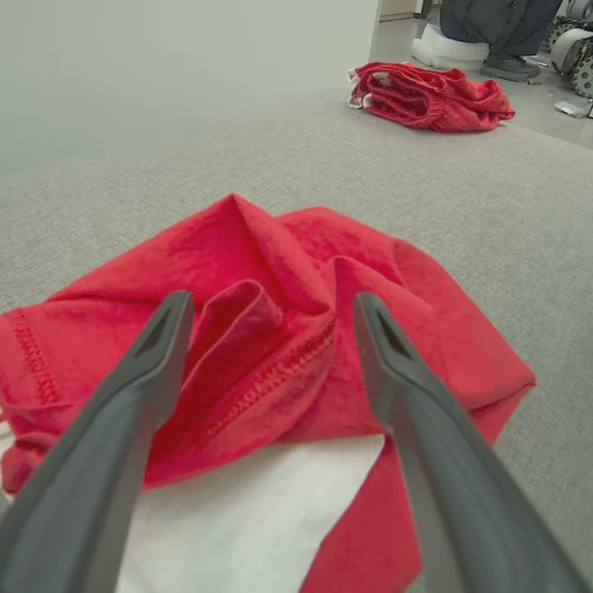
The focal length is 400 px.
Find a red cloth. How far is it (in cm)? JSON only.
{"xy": [430, 100], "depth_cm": 41.1}
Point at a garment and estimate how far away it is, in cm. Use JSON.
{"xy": [507, 23], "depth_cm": 186.2}
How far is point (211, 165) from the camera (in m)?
0.348
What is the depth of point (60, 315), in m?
0.142
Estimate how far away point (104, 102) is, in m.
0.665
